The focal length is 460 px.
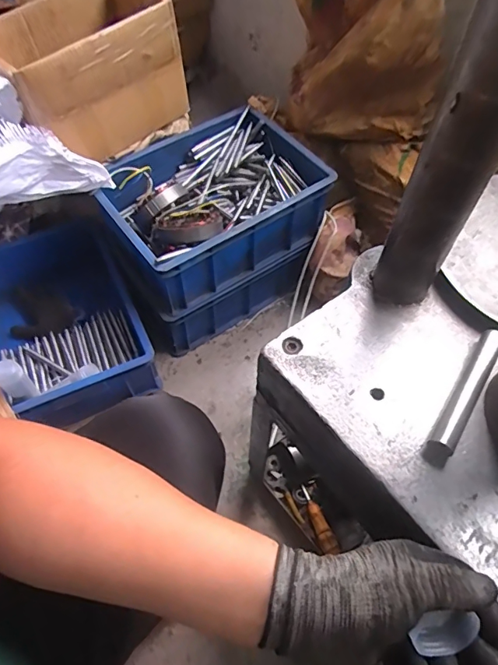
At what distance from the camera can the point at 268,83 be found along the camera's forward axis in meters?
1.562

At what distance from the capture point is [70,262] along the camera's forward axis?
3.467ft

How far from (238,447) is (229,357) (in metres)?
0.210

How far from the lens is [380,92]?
0.961m

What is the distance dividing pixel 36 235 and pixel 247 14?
912mm

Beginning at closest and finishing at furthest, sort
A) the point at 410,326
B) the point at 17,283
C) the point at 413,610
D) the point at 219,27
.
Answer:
the point at 413,610 < the point at 410,326 < the point at 17,283 < the point at 219,27

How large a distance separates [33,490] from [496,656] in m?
0.330

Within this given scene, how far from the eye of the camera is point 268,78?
5.065 ft

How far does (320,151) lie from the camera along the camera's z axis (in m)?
1.144

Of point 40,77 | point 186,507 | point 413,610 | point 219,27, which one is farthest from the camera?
point 219,27

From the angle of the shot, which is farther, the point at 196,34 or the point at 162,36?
the point at 196,34

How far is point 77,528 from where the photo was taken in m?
0.299

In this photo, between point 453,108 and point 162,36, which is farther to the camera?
point 162,36

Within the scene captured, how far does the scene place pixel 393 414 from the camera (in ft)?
1.499

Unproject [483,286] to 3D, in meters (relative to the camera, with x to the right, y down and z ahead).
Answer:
(0.265, -0.050, 0.522)

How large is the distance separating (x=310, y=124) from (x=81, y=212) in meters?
0.533

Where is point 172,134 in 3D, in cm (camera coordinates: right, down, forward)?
(-16.1, -41.2, 98.3)

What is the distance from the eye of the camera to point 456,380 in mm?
477

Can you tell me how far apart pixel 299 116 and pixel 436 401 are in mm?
814

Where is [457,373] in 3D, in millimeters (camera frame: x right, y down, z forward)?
(219, 44, 482)

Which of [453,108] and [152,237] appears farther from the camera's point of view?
[152,237]

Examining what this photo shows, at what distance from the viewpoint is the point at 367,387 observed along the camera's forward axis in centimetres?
47.4

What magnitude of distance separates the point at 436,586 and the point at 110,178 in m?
0.805
